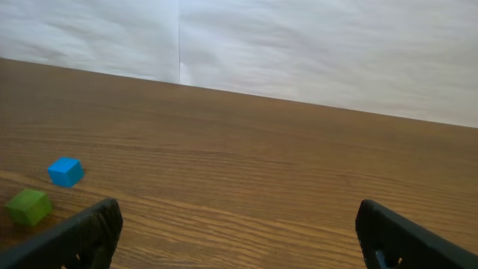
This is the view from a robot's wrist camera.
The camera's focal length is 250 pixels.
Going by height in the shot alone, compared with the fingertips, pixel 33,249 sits lower.
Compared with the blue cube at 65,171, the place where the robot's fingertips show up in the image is lower.
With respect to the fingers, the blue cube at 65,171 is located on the left.
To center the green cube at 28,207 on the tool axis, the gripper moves 22.4 cm to the left and 11.3 cm down.
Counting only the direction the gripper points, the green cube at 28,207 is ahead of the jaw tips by 11.3 cm.
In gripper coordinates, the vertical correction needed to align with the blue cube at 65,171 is 11.2 cm down.
